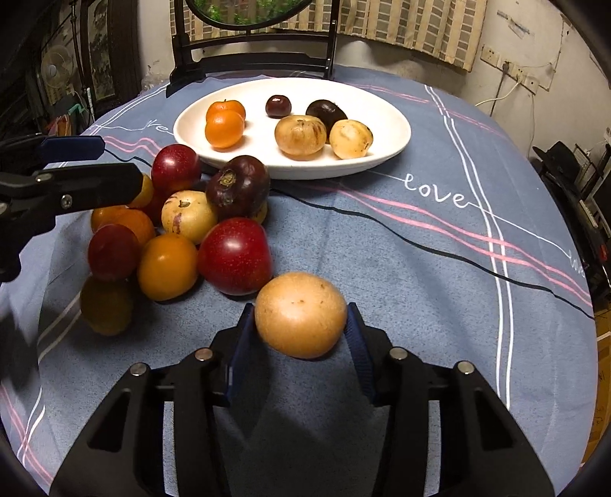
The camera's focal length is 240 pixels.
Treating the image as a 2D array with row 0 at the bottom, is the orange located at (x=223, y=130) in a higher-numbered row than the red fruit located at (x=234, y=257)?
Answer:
Yes.
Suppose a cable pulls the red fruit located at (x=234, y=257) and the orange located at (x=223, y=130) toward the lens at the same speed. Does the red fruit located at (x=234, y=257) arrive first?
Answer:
Yes.
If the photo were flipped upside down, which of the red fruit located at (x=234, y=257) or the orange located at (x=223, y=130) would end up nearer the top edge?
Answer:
The red fruit.
